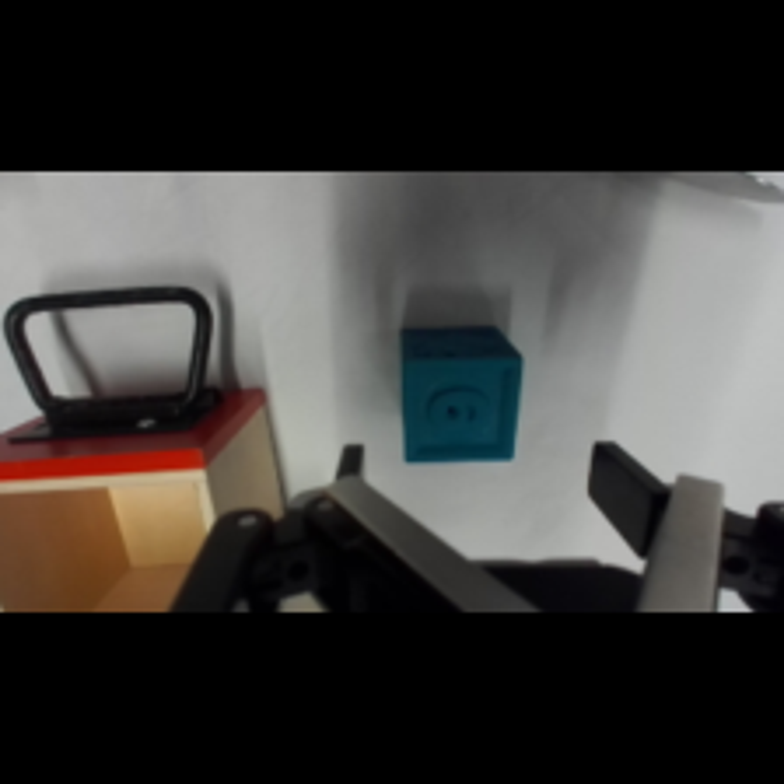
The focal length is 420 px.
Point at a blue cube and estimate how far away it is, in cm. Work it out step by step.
Position in the image: (460, 393)
Edges: (404, 393), (519, 393)
Span in the image = 519 - 404 = 115 px
Actual span ≈ 5.2 cm
Depth = focal length * actual span / span in the image = 420 * 5.2 / 115 = 19.0 cm
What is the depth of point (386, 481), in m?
0.268
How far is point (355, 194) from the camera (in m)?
0.206
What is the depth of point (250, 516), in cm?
10.3
